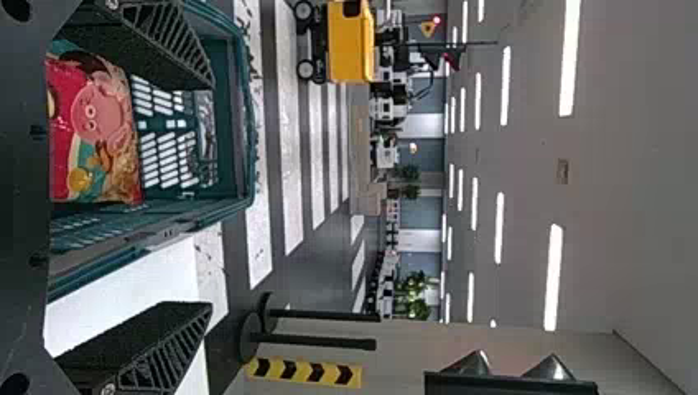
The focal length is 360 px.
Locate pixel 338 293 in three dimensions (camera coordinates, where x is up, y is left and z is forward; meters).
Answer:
(-1.547, 0.172, 5.635)

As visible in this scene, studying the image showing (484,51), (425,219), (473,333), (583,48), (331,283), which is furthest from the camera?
(425,219)

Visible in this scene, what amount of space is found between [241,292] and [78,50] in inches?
87.82

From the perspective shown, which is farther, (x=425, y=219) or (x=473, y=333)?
(x=425, y=219)

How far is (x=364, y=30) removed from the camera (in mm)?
3311

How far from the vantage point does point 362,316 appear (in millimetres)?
2703

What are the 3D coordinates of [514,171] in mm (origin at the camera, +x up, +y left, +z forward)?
(361, -2492, 5370)

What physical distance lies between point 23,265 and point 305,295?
3.90 m

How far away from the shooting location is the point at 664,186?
2.28 metres

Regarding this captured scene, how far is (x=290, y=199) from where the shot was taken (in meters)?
3.32

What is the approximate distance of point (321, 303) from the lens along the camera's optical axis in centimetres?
458.0

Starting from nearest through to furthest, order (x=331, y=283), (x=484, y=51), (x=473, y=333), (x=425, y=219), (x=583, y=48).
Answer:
(x=473, y=333), (x=583, y=48), (x=331, y=283), (x=484, y=51), (x=425, y=219)

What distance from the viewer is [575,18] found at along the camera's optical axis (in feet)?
11.35

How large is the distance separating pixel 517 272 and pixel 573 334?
2531 millimetres

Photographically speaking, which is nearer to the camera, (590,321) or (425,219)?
(590,321)

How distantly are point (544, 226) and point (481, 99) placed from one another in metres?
4.45

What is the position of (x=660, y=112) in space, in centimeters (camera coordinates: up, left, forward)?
(54.5, -203.9, 231.4)

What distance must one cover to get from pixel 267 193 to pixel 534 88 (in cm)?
380.7

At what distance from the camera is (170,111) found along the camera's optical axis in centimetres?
42.9

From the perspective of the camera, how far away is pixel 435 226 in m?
14.24

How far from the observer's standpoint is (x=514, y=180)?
5361mm

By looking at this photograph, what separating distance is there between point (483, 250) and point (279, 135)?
567.5 centimetres

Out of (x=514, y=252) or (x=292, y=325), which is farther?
(x=514, y=252)
